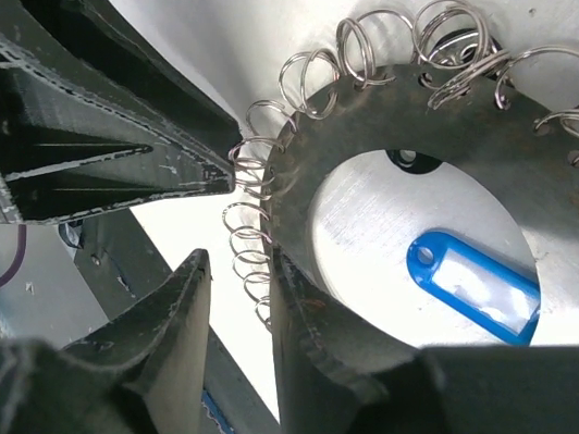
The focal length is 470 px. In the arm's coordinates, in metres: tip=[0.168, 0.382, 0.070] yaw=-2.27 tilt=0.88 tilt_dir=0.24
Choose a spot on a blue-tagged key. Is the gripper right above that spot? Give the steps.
Blue-tagged key: at (458, 273)
Spot straight below the gripper: (316, 210)
Offset right in the image ≈ 0.057 m
Offset up in the image ≈ 0.001 m
Image right, in the arm's axes = (cos(yaw), sin(yaw)) = (cos(-2.27), sin(-2.27)) = (-0.644, -0.765)
Image up, in the arm's axes = (-sin(yaw), cos(yaw)) = (0.765, -0.644)
Move = offset right × image right + offset up × image up = 0.057 × (-0.644, -0.765) + 0.001 × (0.765, -0.644) = (-0.036, -0.044) m
Goal = tip + move = (0.168, 0.382) + (-0.036, -0.044) = (0.132, 0.338) m
Length of the move = √((-0.036)² + (-0.044)²) = 0.057 m
Lined up (within 0.02 m)? 0.057 ≥ 0.02, so no
